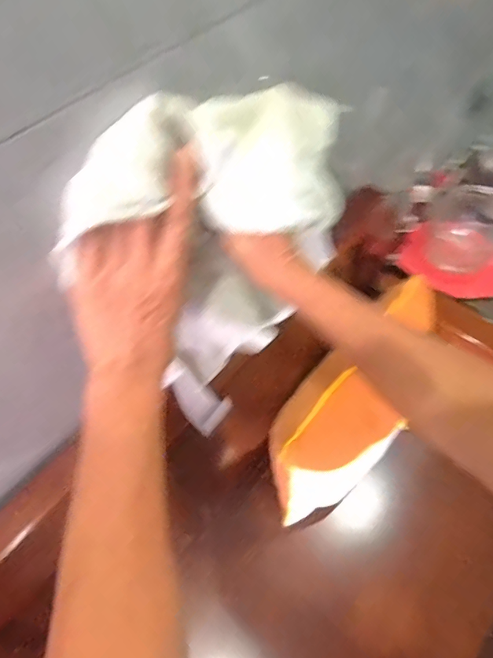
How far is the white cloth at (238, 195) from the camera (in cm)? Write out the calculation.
Endpoints: (347, 107), (164, 380)
Physical size ~ 29.7 cm
Apparent size = sqrt((347 - 164)**2 + (380 - 107)**2) = 329 px
Focal length ~ 450 px
Distance = focal length * physical size / apparent size = 450 * 29.7 / 329 = 40.6 cm
